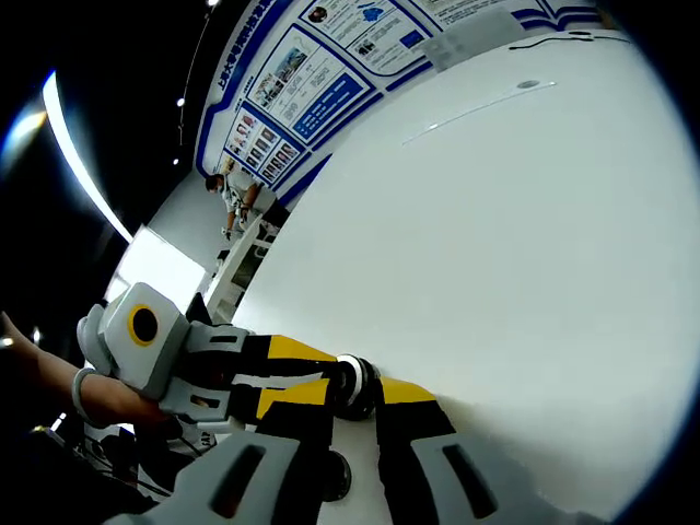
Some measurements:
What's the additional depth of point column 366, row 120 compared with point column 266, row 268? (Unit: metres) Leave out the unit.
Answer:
0.309
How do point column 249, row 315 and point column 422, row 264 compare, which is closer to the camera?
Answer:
point column 422, row 264
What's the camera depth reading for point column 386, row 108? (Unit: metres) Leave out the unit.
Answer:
0.725
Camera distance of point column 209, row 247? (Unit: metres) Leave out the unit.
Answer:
3.639
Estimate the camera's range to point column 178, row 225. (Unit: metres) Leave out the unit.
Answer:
3.317
